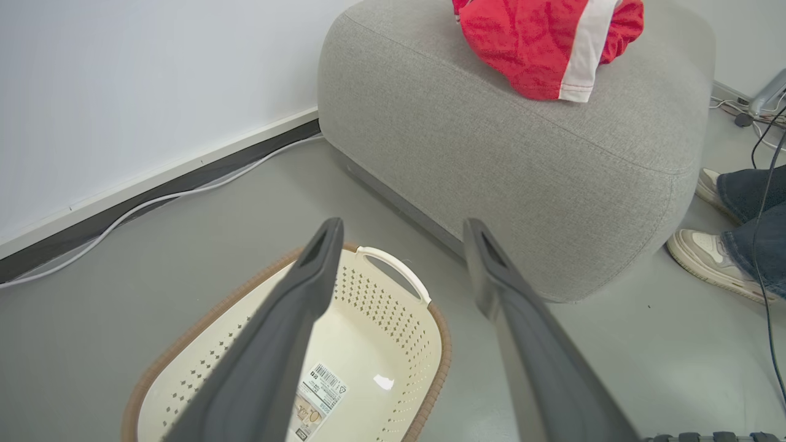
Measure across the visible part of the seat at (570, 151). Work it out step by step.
Actual size ≈ 47.5 cm
Endpoints: (338, 151), (702, 151)
Apparent size = 702 - 338 = 364 px
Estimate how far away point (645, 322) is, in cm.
49.1
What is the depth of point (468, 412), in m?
0.373
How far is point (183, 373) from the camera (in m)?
0.273
